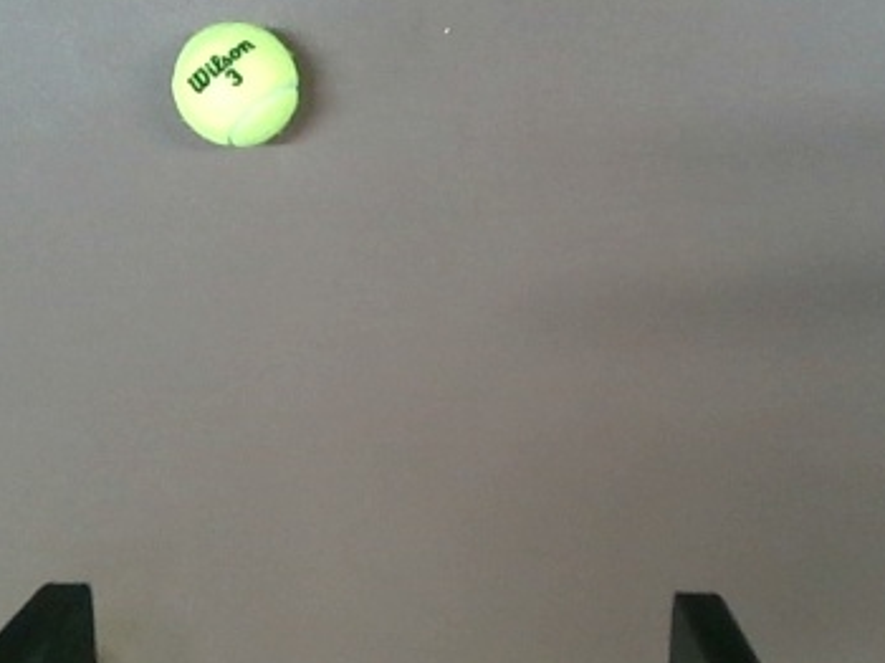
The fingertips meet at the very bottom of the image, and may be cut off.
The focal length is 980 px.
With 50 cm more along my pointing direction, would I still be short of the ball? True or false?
False
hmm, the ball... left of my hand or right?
Left
